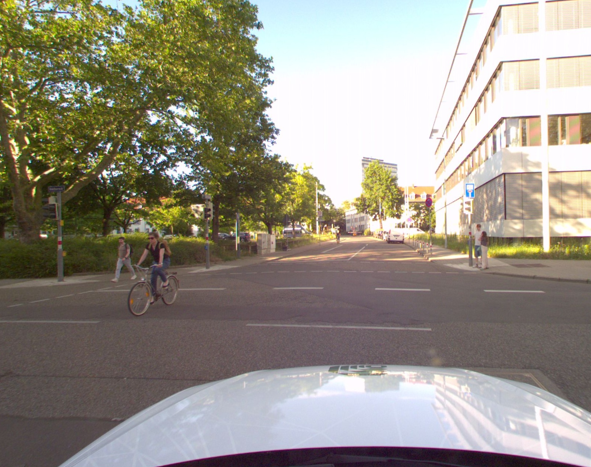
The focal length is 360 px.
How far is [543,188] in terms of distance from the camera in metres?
17.8

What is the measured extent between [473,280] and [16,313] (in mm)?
11623

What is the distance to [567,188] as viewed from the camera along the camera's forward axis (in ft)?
68.0

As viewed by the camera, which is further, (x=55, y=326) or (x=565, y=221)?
(x=565, y=221)

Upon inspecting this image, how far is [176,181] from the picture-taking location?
27.8m

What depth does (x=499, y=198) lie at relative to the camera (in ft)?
77.7

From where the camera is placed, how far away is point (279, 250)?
1186 inches

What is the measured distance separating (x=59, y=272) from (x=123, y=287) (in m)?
3.42

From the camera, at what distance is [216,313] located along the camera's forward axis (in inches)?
292

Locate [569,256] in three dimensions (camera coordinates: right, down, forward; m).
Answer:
(12.69, 1.07, 14.73)

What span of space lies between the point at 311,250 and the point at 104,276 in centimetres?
1871

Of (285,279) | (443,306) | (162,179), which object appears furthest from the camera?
(162,179)

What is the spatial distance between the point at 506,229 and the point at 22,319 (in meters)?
23.8

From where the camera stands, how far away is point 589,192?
66.8ft

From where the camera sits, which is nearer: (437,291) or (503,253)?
(437,291)

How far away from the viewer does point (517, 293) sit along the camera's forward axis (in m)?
7.98

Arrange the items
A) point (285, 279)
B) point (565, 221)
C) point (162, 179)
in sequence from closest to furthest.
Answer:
point (285, 279) → point (565, 221) → point (162, 179)

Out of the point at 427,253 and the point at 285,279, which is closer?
the point at 285,279

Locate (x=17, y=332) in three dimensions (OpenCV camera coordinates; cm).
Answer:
(-467, 168, 701)

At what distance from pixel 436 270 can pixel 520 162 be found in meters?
13.5

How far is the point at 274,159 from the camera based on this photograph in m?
27.1

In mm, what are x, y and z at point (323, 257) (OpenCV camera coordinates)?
(1900, 1504, 22669)

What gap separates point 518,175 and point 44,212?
2590 cm
